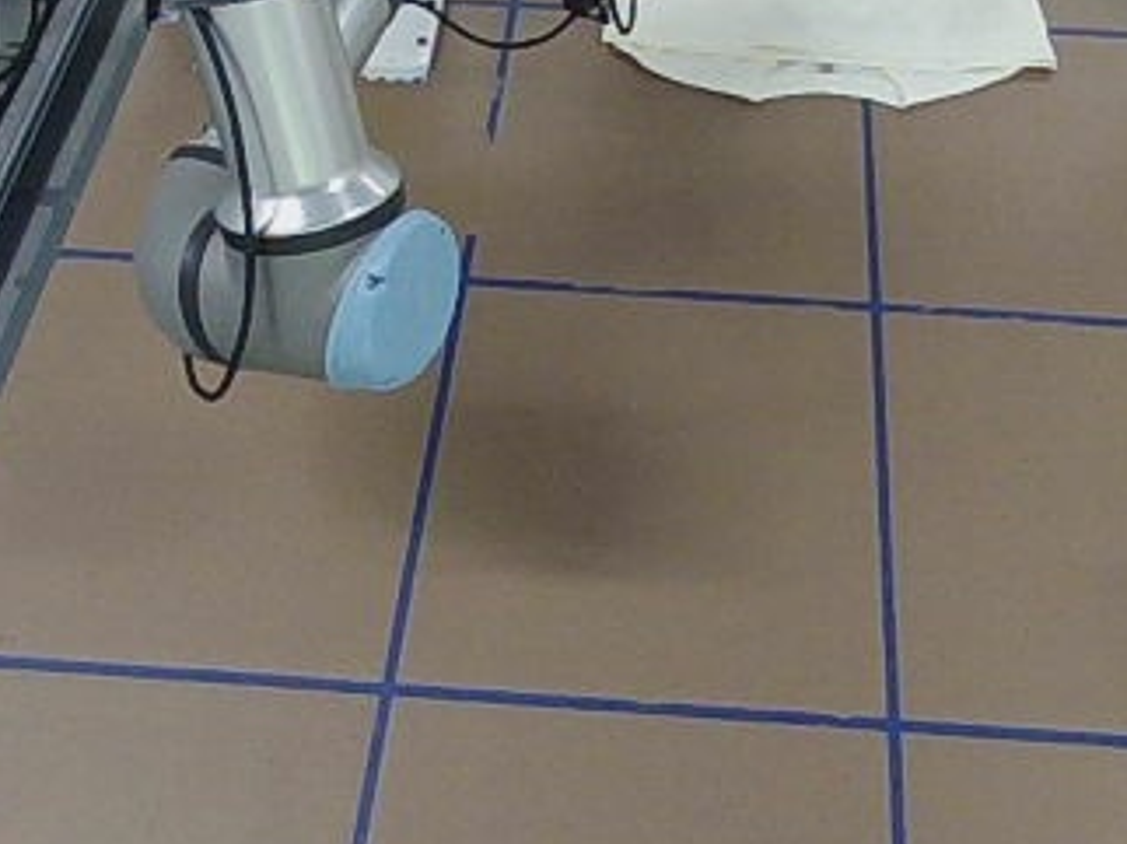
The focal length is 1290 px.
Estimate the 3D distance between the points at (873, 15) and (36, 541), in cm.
100.9
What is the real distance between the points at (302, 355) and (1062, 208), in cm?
83.1
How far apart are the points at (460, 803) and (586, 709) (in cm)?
11.8
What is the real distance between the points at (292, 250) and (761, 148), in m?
0.696
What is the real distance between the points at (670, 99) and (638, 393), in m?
0.376
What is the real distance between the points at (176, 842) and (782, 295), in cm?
69.5
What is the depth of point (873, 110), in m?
1.391
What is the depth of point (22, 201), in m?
2.396
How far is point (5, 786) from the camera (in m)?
0.982
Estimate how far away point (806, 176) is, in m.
1.336
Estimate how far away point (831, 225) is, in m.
1.299
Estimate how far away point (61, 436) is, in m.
1.153
